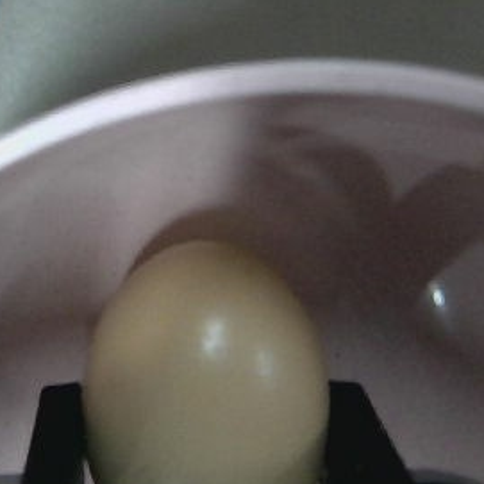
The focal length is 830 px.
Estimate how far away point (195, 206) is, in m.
0.15
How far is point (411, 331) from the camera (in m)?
0.16
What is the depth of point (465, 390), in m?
0.16
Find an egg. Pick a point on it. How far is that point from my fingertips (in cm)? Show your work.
Where the fingertips would meet: pixel (199, 435), depth ~ 16.0 cm
Egg: pixel (204, 384), depth ~ 13.3 cm
Ahead = object depth - fingertip depth = 13.3 - 16.0 = -2.7 cm
Right of the fingertips ~ -0.1 cm
Down from the fingertips ~ -1.8 cm
Straight-line distance = sqrt(ahead**2 + right**2 + down**2) = sqrt((-2.7)**2 + (-0.1)**2 + (-1.8)**2) = 3.2 cm
